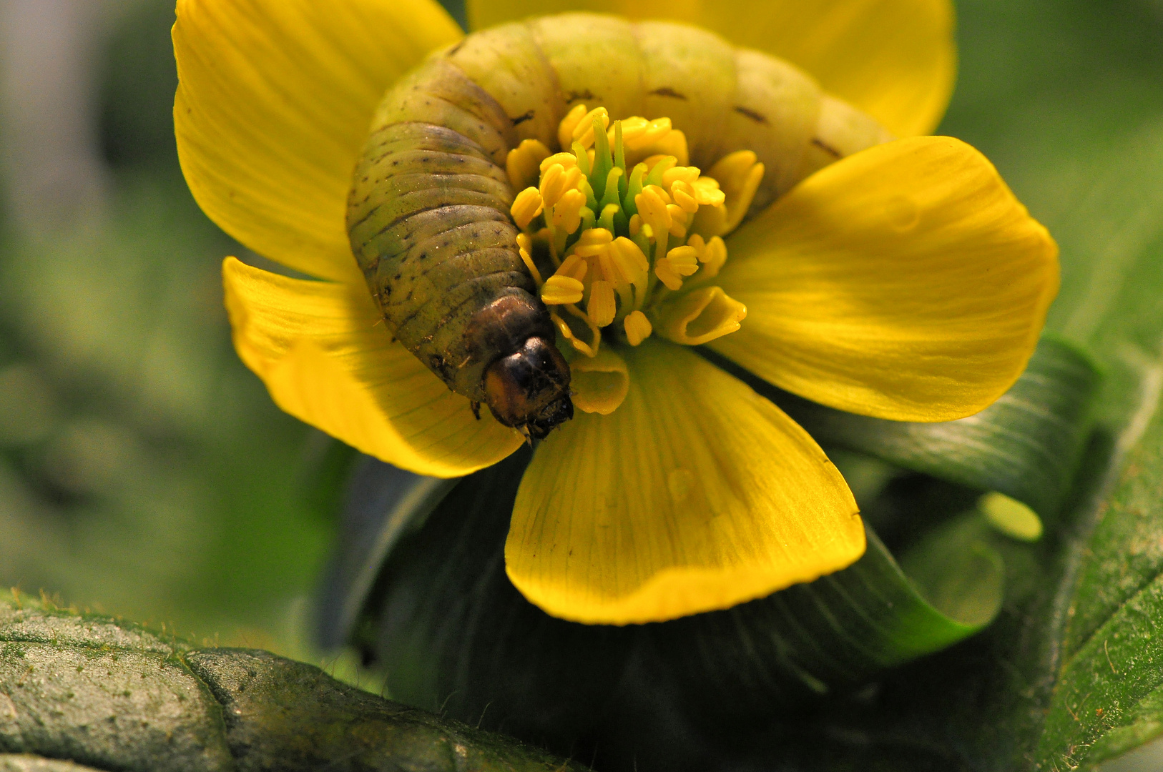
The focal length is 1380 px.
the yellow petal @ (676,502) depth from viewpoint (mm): 41
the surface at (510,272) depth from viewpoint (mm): 41
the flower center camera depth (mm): 44
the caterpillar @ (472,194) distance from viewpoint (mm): 41
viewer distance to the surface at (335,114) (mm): 46
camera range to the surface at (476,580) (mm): 44
